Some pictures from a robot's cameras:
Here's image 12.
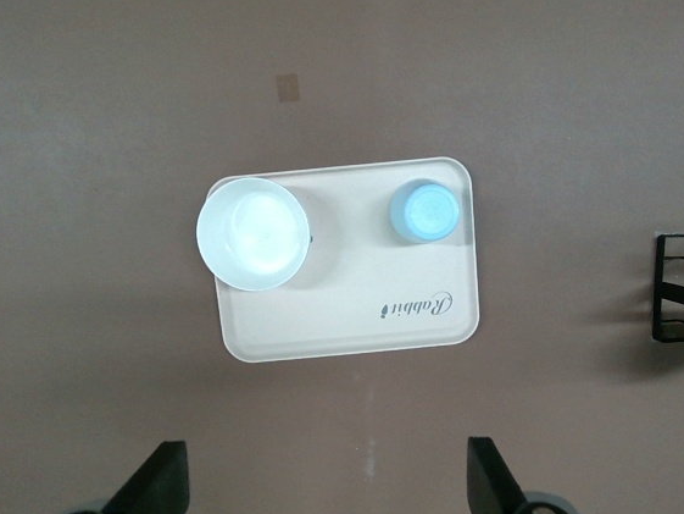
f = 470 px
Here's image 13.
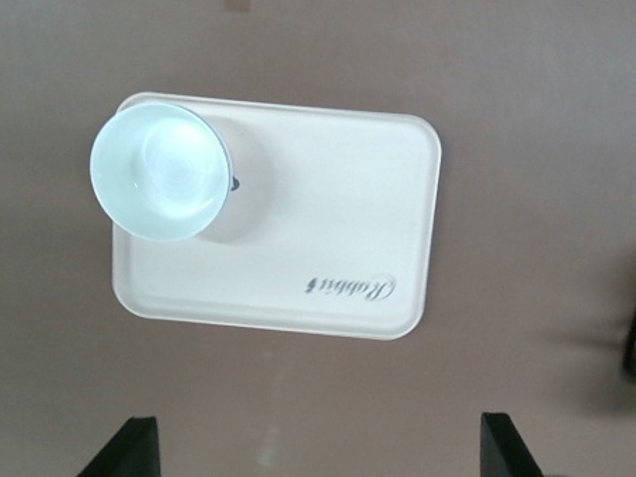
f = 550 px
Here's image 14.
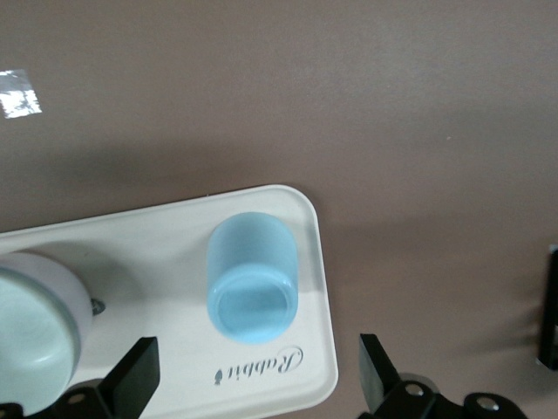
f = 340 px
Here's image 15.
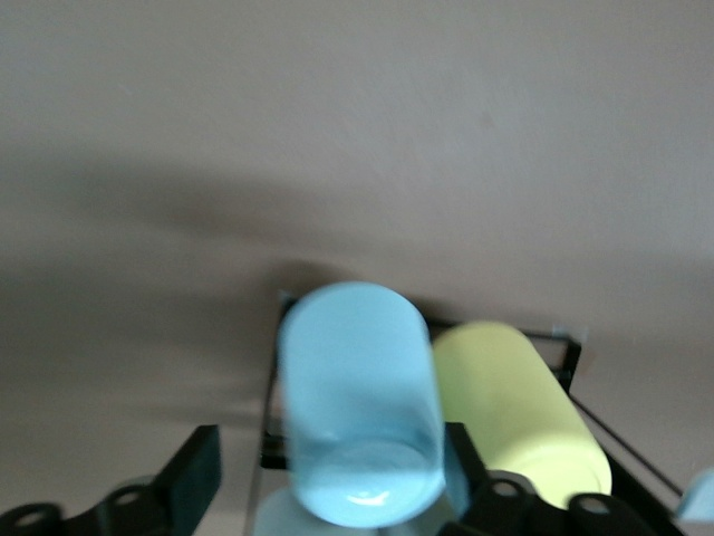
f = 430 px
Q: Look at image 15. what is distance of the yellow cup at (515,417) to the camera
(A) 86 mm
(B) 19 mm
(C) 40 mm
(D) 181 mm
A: (D) 181 mm
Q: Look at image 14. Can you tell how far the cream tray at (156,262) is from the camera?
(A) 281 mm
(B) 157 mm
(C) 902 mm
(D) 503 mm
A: (A) 281 mm
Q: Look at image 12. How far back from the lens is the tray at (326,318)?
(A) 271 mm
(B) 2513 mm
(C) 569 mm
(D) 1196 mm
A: (C) 569 mm
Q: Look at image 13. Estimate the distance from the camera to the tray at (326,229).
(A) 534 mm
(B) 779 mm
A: (A) 534 mm
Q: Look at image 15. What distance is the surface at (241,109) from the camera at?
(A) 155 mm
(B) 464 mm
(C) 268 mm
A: (C) 268 mm
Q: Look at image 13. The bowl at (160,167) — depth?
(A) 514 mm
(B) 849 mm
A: (A) 514 mm
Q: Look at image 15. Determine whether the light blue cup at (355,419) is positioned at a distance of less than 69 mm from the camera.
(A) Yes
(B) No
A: (B) No
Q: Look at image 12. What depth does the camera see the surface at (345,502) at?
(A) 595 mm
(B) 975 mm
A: (A) 595 mm
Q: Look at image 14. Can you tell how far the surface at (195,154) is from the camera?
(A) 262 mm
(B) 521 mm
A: (A) 262 mm
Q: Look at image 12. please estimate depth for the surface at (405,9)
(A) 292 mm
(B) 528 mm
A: (B) 528 mm
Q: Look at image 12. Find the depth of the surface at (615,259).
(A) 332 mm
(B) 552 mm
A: (B) 552 mm
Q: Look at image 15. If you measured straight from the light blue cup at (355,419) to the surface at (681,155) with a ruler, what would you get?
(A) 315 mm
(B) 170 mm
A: (A) 315 mm
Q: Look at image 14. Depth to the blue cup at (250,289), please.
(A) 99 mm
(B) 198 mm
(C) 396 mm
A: (B) 198 mm
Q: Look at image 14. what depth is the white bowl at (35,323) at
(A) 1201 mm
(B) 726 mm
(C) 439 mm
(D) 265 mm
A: (D) 265 mm
